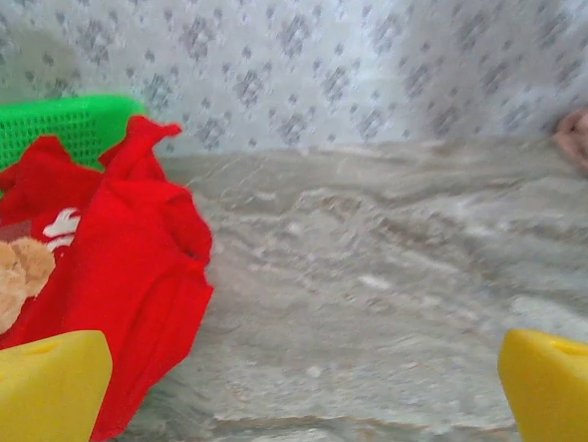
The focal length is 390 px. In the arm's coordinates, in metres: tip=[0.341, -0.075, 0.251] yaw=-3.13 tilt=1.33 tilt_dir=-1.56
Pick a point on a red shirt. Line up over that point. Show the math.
Red shirt: at (123, 264)
Spot straight below the gripper: below the image
Error right in the image ≈ -0.116 m
Error up in the image ≈ 0.122 m
Image right, in the arm's axes = (cos(yaw), sin(yaw)) = (cos(-3.13), sin(-3.13)) = (-1.000, -0.012)
Image up, in the arm's axes = (-sin(yaw), cos(yaw)) = (0.012, -1.000)
Move = error right * image right + error up * image up = -0.116 * (-1.000, -0.012) + 0.122 * (0.012, -1.000) = (0.117, -0.121) m
New position = tip + move = (0.341, -0.075) + (0.117, -0.121) = (0.458, -0.196) m
Length of the move = sqrt(0.117^2 + (-0.121)^2) = 0.168 m
Lined up to begin with (within 0.02 m)? 0.168 >= 0.02, so no
